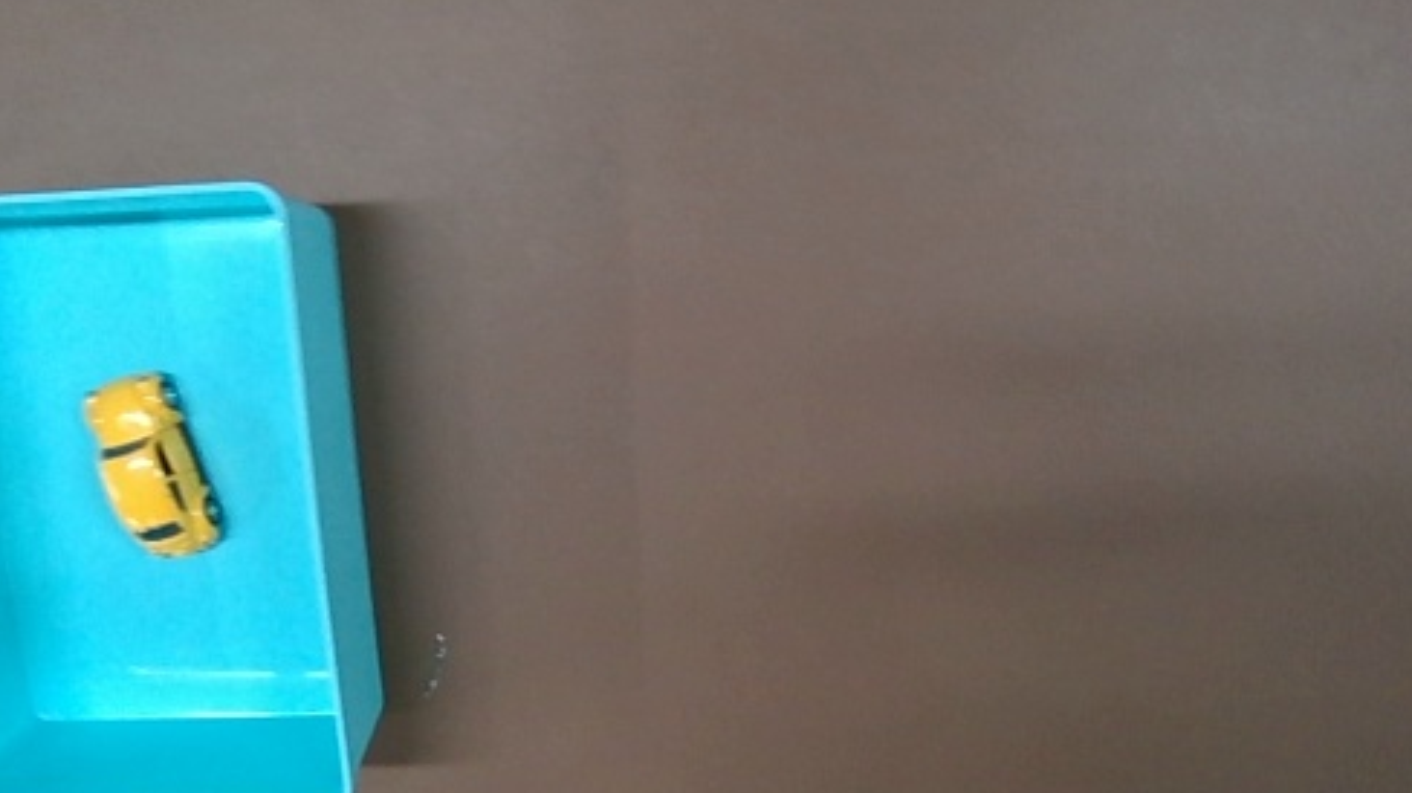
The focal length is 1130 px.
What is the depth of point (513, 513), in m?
0.652
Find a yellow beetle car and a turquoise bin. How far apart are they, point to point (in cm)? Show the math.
Yellow beetle car: pixel (160, 493), depth ≈ 63.1 cm
Turquoise bin: pixel (70, 672), depth ≈ 68.6 cm
Difference in the image plane ≈ 13.6 cm
Depth difference = 68.6 − 63.1 = 5.5 cm
Straight-line distance = √(difference in the image plane² + depth difference²) = √(13.6² + 5.5²) = 14.7 cm
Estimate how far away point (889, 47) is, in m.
0.583
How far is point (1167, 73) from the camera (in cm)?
58.2
